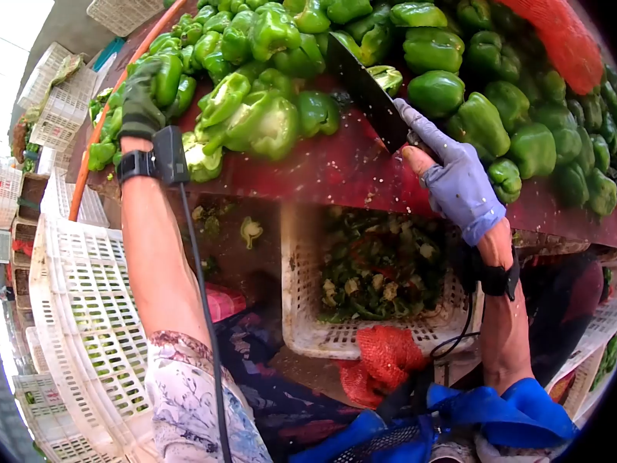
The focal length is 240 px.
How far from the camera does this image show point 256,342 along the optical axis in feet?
1.343

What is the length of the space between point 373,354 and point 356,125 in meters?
0.344

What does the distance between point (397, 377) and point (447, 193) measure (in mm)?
291

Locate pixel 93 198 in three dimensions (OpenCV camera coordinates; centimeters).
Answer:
(-123.5, -16.8, 93.8)

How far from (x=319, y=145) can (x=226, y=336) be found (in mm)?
371

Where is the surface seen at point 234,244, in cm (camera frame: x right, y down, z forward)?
(-24.1, 4.3, 74.5)

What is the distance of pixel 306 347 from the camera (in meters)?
0.380

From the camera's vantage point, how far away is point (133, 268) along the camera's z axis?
0.181 metres

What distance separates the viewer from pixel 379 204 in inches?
12.03

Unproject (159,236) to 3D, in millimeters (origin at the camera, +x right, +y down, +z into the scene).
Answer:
(-148, 7, 203)

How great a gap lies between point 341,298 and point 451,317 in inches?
10.80

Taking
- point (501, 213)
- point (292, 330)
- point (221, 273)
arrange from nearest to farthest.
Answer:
point (501, 213) < point (292, 330) < point (221, 273)

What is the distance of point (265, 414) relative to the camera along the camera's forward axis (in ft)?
1.149

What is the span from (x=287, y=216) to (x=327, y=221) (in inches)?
9.08

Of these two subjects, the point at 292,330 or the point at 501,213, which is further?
the point at 292,330

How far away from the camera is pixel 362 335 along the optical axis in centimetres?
35.8

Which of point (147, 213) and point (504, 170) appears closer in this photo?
point (147, 213)

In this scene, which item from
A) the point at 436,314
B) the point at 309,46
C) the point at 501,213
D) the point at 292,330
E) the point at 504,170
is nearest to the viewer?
the point at 501,213

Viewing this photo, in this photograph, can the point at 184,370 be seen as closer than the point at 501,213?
Yes

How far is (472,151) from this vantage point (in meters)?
0.181

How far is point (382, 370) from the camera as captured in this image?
0.312m

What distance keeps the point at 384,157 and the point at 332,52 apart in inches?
7.31

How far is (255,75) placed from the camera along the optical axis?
0.316m
